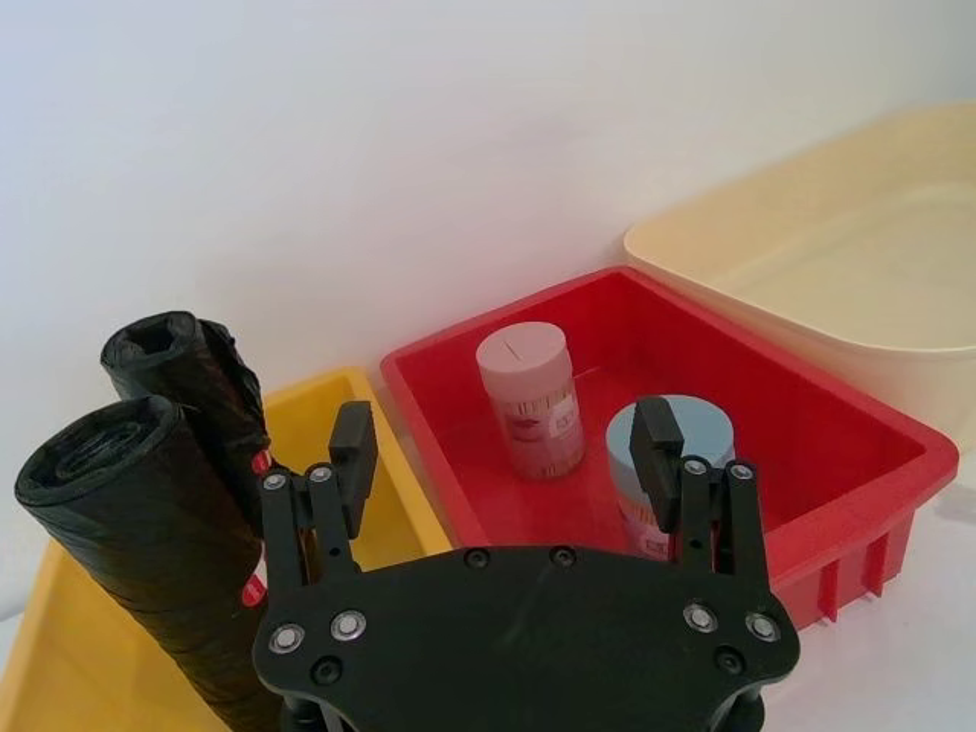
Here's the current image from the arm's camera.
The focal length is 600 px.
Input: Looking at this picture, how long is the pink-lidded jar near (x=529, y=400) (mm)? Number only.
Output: 91
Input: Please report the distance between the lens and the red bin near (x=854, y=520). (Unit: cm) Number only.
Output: 20.8
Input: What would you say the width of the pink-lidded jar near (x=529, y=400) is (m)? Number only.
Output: 0.045
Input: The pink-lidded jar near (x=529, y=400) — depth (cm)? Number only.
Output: 32.1
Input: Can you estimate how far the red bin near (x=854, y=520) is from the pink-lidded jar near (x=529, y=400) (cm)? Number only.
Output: 15.9
